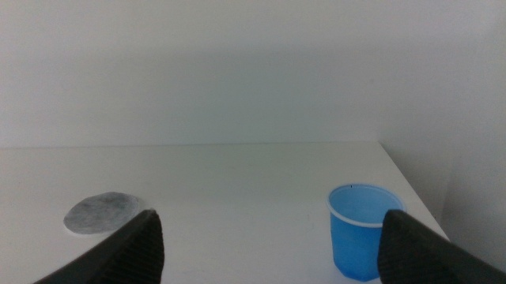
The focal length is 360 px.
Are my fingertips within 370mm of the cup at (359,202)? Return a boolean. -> True
